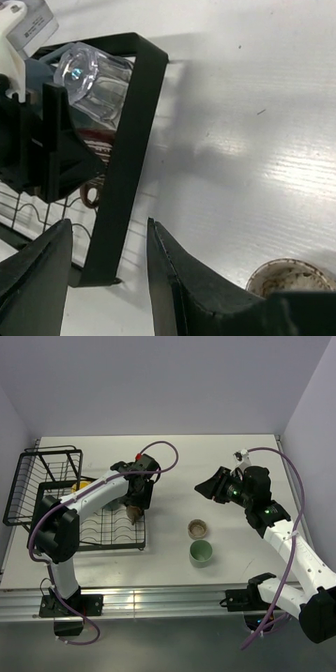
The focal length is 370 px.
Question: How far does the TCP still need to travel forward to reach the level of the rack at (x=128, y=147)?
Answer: Approx. 20.4cm

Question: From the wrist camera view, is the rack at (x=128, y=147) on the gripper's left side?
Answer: Nope

